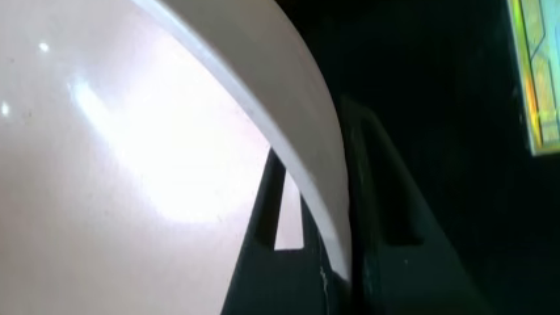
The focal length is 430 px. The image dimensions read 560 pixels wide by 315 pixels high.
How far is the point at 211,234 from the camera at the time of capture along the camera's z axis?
0.559 ft

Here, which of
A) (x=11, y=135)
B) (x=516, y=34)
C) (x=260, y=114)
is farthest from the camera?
(x=516, y=34)

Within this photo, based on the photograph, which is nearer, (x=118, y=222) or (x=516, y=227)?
(x=118, y=222)

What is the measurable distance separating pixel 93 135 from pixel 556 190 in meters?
0.228

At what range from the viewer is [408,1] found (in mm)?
216

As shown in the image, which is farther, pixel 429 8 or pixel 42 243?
pixel 429 8

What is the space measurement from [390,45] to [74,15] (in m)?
0.155

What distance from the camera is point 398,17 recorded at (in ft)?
0.721

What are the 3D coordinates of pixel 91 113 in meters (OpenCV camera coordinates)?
(-0.075, -0.018, 0.168)

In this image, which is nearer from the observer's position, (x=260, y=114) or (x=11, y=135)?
(x=260, y=114)

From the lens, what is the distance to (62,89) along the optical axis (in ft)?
0.534

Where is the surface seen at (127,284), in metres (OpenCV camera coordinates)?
(-0.061, 0.050, 0.174)

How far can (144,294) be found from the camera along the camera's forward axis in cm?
17.1

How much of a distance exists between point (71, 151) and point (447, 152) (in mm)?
187

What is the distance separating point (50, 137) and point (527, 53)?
0.214 meters

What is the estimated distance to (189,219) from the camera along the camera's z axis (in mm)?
174

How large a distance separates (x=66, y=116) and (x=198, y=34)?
12.9 cm

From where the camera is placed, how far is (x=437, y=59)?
0.720 ft

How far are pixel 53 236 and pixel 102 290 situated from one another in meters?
0.030

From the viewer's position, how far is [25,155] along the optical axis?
16.9 cm

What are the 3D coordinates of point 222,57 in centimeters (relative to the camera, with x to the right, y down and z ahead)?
(-0.9, -1.5, 6.2)

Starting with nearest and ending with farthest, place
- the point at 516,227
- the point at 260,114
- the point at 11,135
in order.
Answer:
the point at 260,114 → the point at 11,135 → the point at 516,227

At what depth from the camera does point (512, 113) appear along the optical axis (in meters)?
0.215
